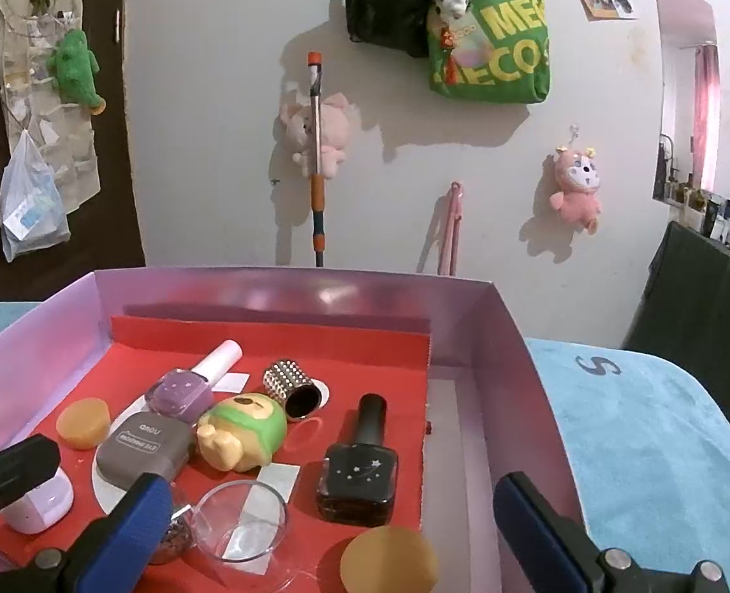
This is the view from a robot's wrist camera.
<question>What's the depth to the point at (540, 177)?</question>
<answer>It's about 1.062 metres away.</answer>
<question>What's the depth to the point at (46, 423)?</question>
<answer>It's about 0.192 metres away.</answer>
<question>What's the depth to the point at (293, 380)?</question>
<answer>It's about 0.212 metres away.</answer>
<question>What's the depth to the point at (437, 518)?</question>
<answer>It's about 0.161 metres away.</answer>
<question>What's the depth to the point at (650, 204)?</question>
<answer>It's about 1.030 metres away.</answer>
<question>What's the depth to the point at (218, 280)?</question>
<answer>It's about 0.264 metres away.</answer>
